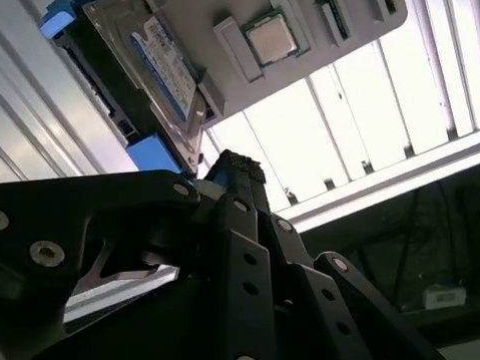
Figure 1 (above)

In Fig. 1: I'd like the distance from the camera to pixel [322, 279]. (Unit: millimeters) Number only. 100
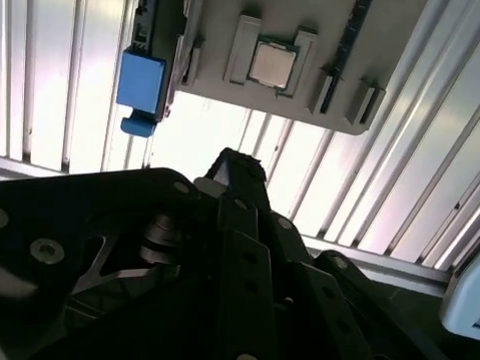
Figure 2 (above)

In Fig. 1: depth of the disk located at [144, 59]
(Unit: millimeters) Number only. 223
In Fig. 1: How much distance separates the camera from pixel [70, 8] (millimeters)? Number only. 178
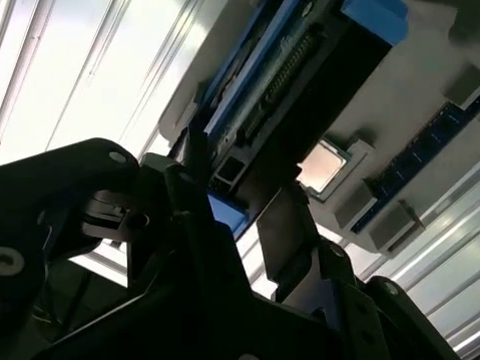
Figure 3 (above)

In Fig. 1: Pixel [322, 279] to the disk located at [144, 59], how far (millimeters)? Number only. 171
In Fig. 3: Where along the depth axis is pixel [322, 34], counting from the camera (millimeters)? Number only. 112
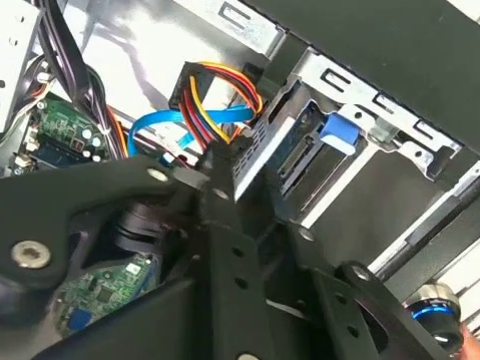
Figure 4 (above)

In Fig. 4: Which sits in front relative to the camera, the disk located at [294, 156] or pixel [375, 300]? pixel [375, 300]
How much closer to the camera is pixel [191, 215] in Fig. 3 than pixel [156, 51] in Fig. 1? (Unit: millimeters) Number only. 161
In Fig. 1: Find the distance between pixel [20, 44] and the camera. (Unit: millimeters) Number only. 337
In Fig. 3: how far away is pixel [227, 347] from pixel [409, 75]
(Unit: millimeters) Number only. 247
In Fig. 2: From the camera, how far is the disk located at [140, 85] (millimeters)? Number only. 195
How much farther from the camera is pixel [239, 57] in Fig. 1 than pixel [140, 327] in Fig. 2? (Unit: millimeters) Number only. 261
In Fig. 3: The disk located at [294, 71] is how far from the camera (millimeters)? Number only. 117
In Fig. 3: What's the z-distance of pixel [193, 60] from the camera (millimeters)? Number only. 262
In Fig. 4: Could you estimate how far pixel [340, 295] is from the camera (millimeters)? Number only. 95
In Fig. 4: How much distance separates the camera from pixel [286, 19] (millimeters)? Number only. 147
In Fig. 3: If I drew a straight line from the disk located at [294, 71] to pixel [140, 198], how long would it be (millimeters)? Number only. 56
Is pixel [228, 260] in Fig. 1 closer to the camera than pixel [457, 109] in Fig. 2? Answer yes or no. yes
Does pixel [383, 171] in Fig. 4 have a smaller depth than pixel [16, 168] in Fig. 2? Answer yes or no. yes
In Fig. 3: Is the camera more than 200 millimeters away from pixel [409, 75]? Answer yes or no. yes
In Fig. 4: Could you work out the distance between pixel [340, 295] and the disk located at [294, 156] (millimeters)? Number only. 111
